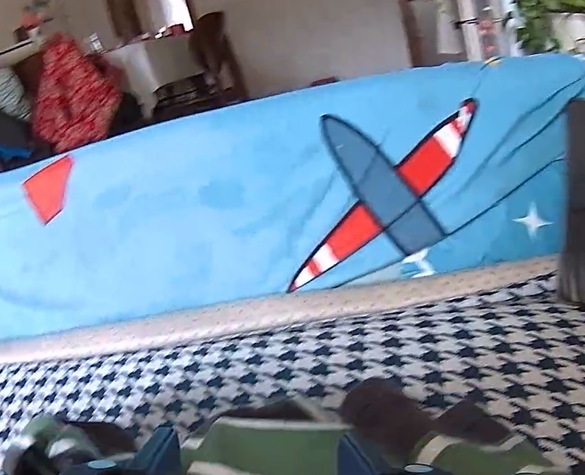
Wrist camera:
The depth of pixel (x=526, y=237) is 0.395 m.
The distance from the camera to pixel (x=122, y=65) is 2.155 m.
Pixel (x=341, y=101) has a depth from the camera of 0.413 m.
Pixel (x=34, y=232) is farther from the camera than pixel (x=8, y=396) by 0.070 m.
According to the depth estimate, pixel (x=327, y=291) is 0.414 m from the camera.
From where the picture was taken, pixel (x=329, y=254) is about 0.421 m away.
